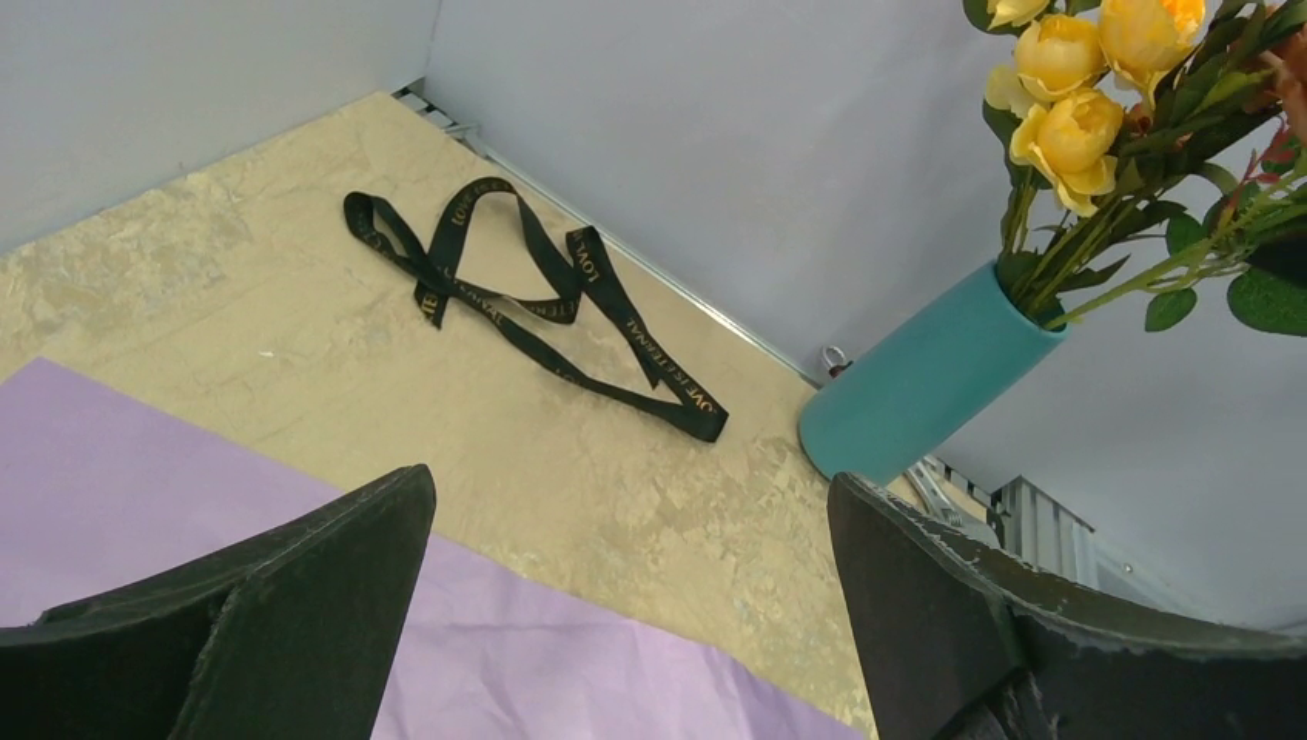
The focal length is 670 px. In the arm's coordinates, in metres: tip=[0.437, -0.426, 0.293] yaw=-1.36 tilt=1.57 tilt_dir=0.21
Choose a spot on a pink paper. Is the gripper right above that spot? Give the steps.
Pink paper: pixel (133, 492)
Where the gripper would land: below the image
Error right in the image: about -0.179 m
Error up in the image: about 0.102 m
Image right, in the arm's axes = (cos(yaw), sin(yaw)) = (cos(-1.36), sin(-1.36)) = (0.209, -0.978)
Image up, in the arm's axes = (-sin(yaw), cos(yaw)) = (0.978, 0.209)
Move = error right * image right + error up * image up = -0.179 * (0.209, -0.978) + 0.102 * (0.978, 0.209) = (0.062, 0.196) m
New position = tip + move = (0.437, -0.426) + (0.062, 0.196) = (0.499, -0.230) m
Length of the move = sqrt(0.062^2 + 0.196^2) = 0.206 m
Lined up (within 0.02 m)? 0.206 >= 0.02, so no
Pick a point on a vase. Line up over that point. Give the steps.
Vase: pixel (937, 370)
Where the gripper would land: below the image
Error right in the image: about 0.275 m
Error up in the image: about 0.236 m
Image right, in the arm's axes = (cos(yaw), sin(yaw)) = (cos(-1.36), sin(-1.36)) = (0.209, -0.978)
Image up, in the arm's axes = (-sin(yaw), cos(yaw)) = (0.978, 0.209)
Move = error right * image right + error up * image up = 0.275 * (0.209, -0.978) + 0.236 * (0.978, 0.209) = (0.288, -0.220) m
New position = tip + move = (0.437, -0.426) + (0.288, -0.220) = (0.725, -0.646) m
Length of the move = sqrt(0.288^2 + (-0.220)^2) = 0.362 m
Lined up already (within 0.02 m)? 0.362 >= 0.02, so no
